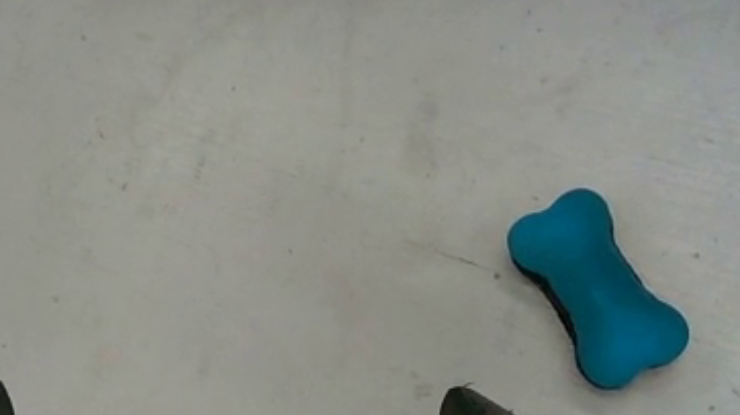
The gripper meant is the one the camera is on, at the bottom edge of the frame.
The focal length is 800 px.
Q1. Determine whether the blue bone-shaped eraser at (599, 291) is within 300 mm of the end-effector fingertips.
A1. yes

